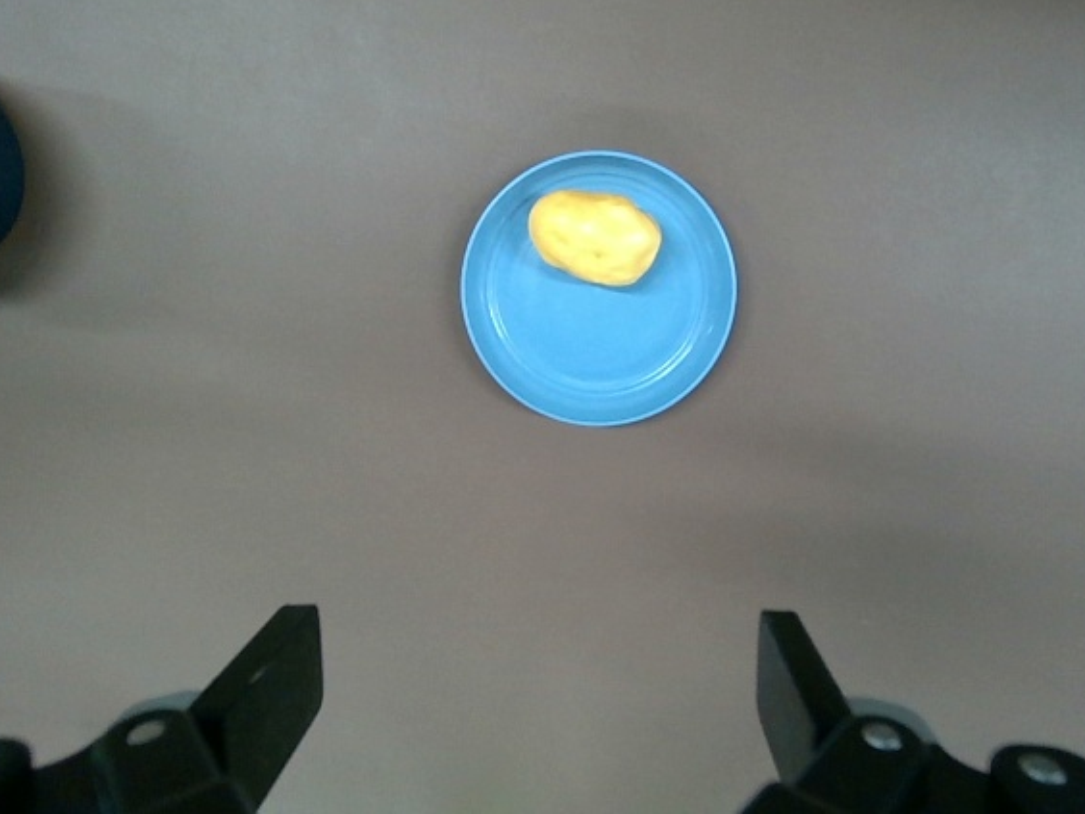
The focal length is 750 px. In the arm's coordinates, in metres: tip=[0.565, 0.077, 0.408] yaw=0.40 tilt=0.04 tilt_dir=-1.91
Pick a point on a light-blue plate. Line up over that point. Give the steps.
Light-blue plate: pixel (587, 353)
Going straight down, the gripper lands at: (591, 356)
Offset right in the picture ~ -0.003 m
Offset up in the picture ~ 0.003 m
Picture right, in the arm's axes = (cos(yaw), sin(yaw)) = (cos(0.40), sin(0.40)) = (0.921, 0.389)
Picture up, in the arm's axes = (-sin(yaw), cos(yaw)) = (-0.389, 0.921)
Move = offset right * picture right + offset up * picture up = -0.003 * (0.921, 0.389) + 0.003 * (-0.389, 0.921) = (-0.004, 0.002) m
Goal = tip + move = (0.565, 0.077) + (-0.004, 0.002) = (0.561, 0.079) m
Distance to move = sqrt((-0.004)**2 + 0.002**2) = 0.004 m
Lined up before the move (within 0.02 m)? 0.004 < 0.02, so yes
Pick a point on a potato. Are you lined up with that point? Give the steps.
Potato: pixel (593, 235)
Going straight down, the gripper lands at: (591, 356)
Offset right in the picture ~ 0.004 m
Offset up in the picture ~ 0.089 m
Picture right, in the arm's axes = (cos(yaw), sin(yaw)) = (cos(0.40), sin(0.40)) = (0.921, 0.389)
Picture up, in the arm's axes = (-sin(yaw), cos(yaw)) = (-0.389, 0.921)
Move = offset right * picture right + offset up * picture up = 0.004 * (0.921, 0.389) + 0.089 * (-0.389, 0.921) = (-0.031, 0.084) m
Goal = tip + move = (0.565, 0.077) + (-0.031, 0.084) = (0.534, 0.161) m
Distance to move = sqrt((-0.031)**2 + 0.084**2) = 0.090 m
Lined up (within 0.02 m)? 0.090 >= 0.02, so no
